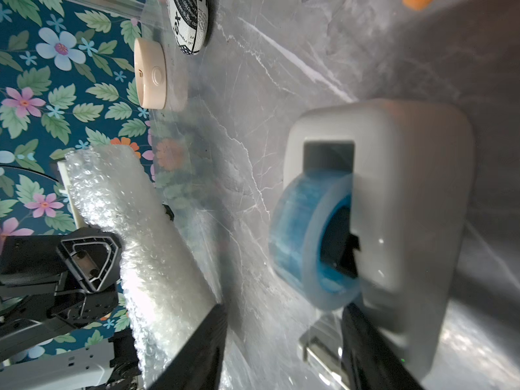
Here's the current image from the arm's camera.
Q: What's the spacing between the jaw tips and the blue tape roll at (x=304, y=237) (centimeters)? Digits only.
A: 4.7
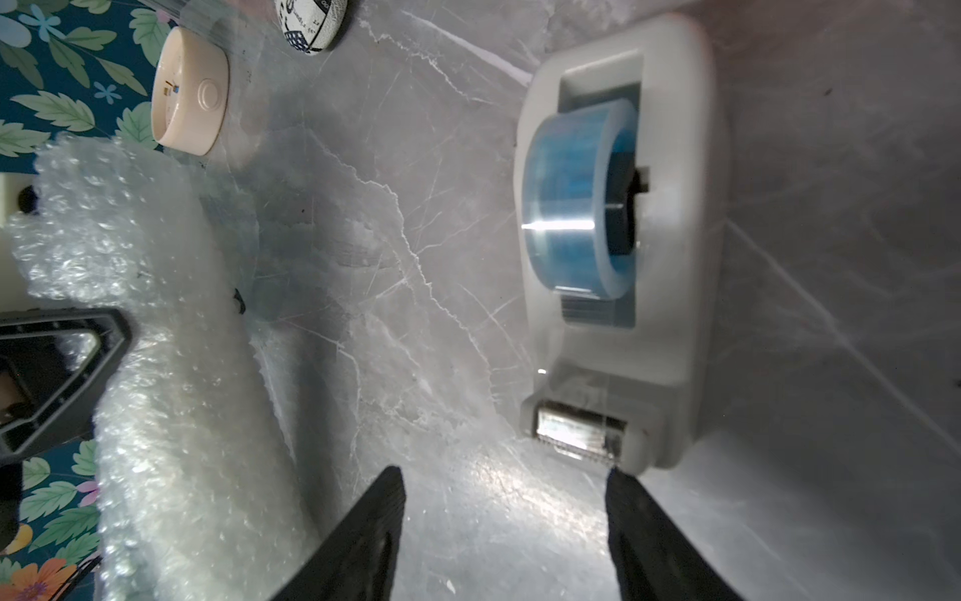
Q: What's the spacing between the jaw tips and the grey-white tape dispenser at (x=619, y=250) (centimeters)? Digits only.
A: 7.0
